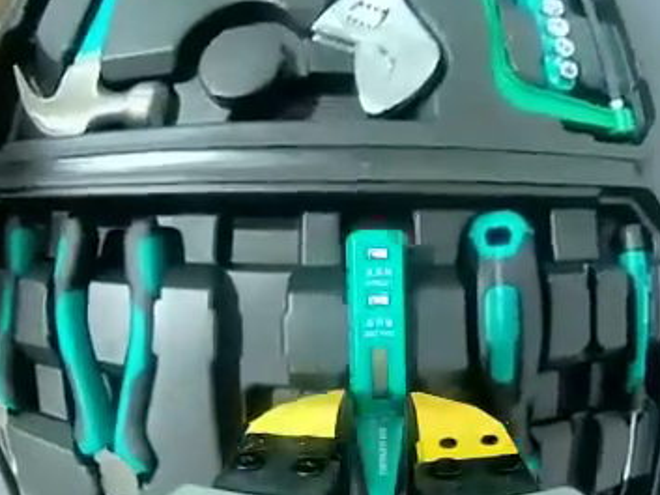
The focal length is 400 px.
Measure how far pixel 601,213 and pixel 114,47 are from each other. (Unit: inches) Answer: ~9 in
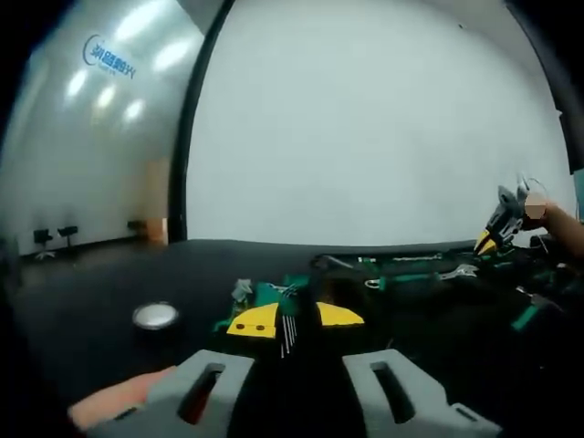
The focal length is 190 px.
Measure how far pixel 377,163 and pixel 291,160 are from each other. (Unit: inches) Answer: ~11 in
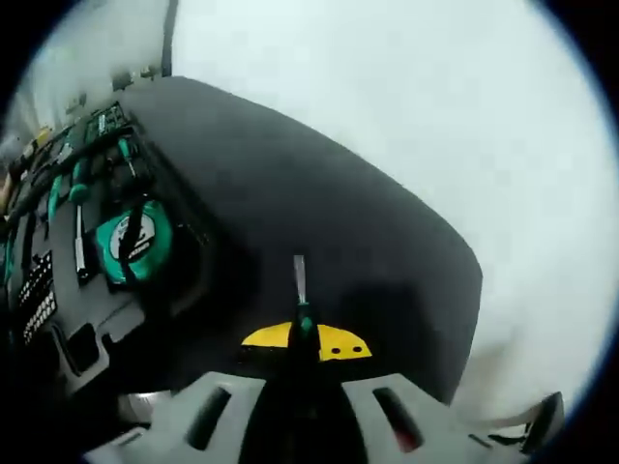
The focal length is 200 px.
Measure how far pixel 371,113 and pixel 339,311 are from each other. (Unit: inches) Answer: ~10 in
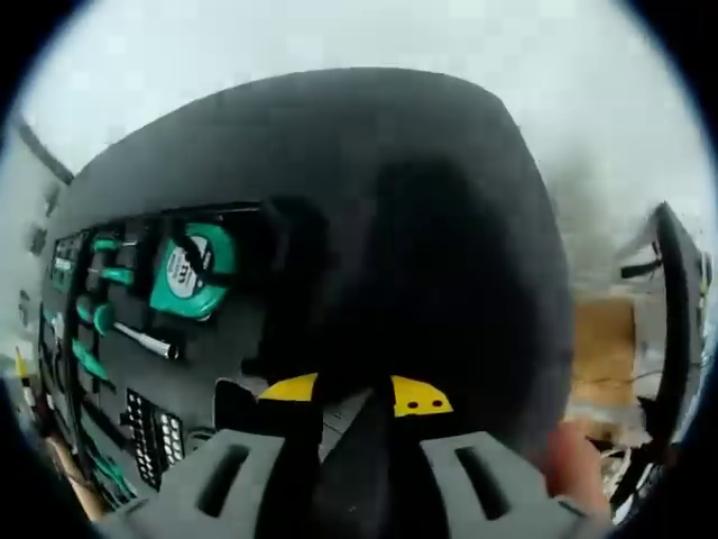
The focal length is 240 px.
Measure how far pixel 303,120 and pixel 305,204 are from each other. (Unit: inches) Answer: ~4 in
